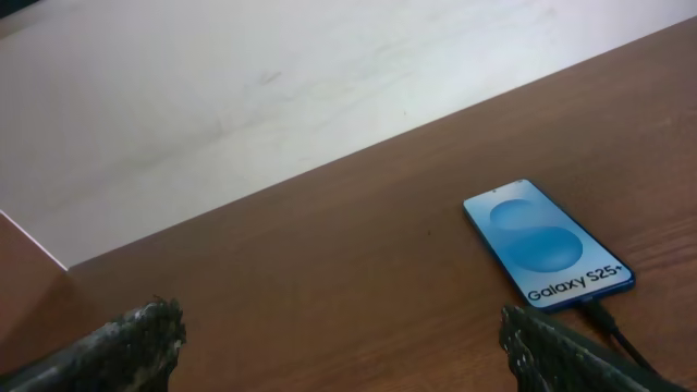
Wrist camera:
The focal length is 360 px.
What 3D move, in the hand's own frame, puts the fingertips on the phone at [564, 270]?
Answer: It's 16.8 cm right, 10.0 cm down and 15.0 cm forward in the gripper's frame.
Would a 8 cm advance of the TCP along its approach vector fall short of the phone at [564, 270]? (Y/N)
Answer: Y.
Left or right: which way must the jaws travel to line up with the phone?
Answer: The phone? right.
